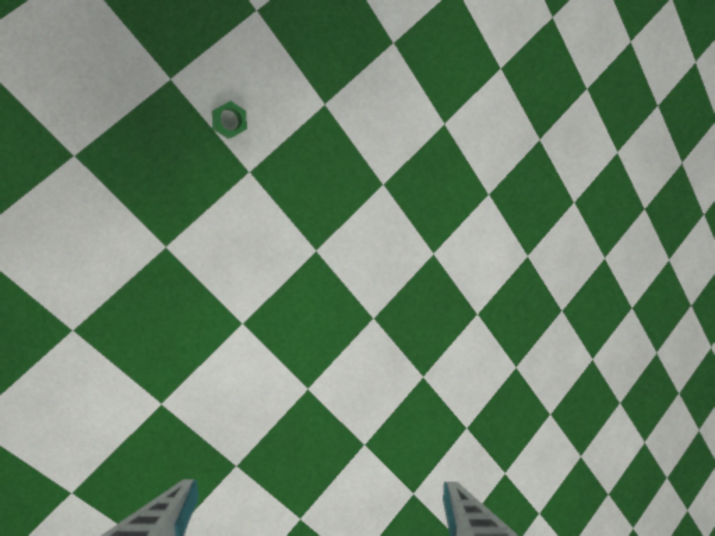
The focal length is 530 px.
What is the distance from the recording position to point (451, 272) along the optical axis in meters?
0.289

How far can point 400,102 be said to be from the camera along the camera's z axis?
0.261m

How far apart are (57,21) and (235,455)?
0.190 m

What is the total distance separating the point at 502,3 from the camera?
281 mm

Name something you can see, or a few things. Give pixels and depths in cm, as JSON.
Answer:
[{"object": "nut", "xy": [239, 115], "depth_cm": 22.2}]

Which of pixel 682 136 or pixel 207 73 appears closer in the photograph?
pixel 207 73

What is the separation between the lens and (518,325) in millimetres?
317

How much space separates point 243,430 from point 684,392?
34.1cm

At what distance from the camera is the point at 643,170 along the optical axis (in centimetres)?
35.0

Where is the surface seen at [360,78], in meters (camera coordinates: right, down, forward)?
(0.002, -0.089, 0.250)

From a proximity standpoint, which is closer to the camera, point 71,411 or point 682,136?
point 71,411

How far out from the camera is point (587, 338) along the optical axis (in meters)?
0.346

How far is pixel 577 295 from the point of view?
1.104 ft

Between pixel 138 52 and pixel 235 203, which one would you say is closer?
pixel 138 52

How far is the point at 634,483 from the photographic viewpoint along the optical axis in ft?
1.282

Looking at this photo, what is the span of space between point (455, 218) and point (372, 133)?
0.066 metres

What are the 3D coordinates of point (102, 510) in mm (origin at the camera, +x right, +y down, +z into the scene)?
(-106, 101, 222)

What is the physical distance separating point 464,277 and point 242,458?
0.147 m
